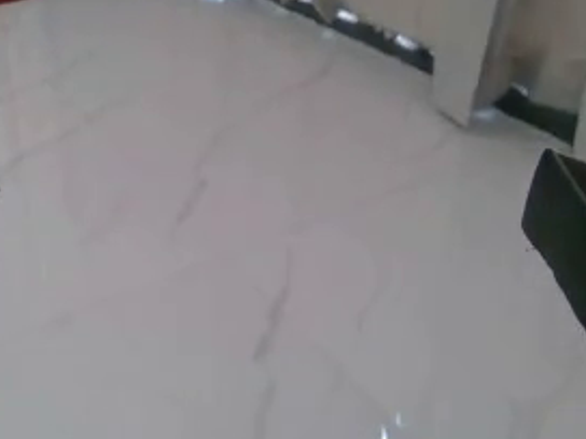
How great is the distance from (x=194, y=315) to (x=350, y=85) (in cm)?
97.2

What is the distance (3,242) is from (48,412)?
428 mm

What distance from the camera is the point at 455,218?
4.796ft

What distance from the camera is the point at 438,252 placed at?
1.368m

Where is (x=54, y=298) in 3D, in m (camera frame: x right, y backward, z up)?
(-0.413, -1.180, -0.138)

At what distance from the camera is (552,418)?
1.072 metres

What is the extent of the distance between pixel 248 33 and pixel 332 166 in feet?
2.597

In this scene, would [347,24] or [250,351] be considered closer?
[250,351]

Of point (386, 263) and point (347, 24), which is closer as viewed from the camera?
point (386, 263)

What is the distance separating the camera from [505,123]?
1785 millimetres

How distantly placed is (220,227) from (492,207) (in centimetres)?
56.1

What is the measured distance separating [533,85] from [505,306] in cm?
76.7

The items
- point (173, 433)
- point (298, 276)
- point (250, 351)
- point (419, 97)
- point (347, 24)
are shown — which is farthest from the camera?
point (347, 24)

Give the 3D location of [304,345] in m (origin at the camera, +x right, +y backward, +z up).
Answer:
(0.016, -1.149, -0.204)

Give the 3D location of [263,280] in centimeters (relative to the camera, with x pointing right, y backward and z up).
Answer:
(-5.5, -127.0, -11.1)

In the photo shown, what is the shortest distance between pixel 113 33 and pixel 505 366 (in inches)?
62.79

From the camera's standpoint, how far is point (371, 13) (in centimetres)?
207.7

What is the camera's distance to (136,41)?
83.21 inches

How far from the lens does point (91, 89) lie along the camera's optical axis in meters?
1.840

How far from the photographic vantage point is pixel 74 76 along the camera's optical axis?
1897 millimetres

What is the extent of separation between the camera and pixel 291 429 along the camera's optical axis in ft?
3.327

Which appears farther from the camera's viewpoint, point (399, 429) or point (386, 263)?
point (386, 263)

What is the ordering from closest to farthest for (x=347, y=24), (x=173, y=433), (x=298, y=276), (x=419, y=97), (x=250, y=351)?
(x=173, y=433) < (x=250, y=351) < (x=298, y=276) < (x=419, y=97) < (x=347, y=24)
